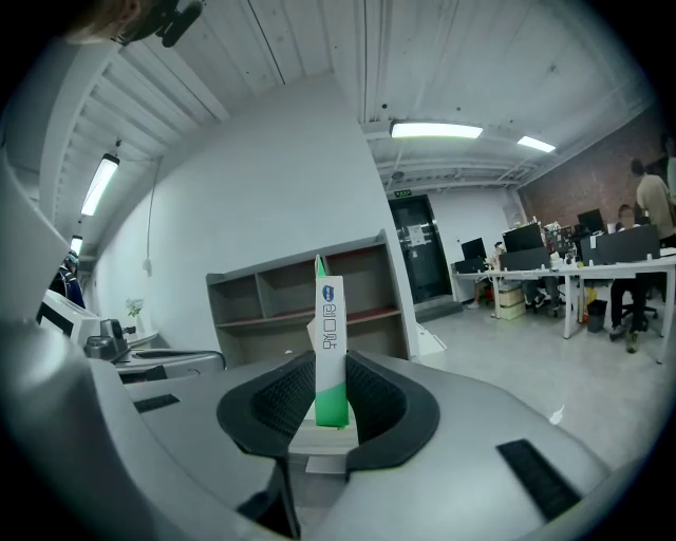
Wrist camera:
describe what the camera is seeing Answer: A fisheye view of an office with a slim carton between black gripper jaws, an empty shelf unit behind it, and people around desks with monitors on the right.
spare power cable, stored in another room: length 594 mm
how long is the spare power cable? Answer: 594 mm long
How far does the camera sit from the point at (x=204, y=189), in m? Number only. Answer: 0.83
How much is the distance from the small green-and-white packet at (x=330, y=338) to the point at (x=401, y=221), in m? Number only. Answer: 3.46
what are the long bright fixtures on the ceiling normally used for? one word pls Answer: Lighting
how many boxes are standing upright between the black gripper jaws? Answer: There is one box between the jaws.
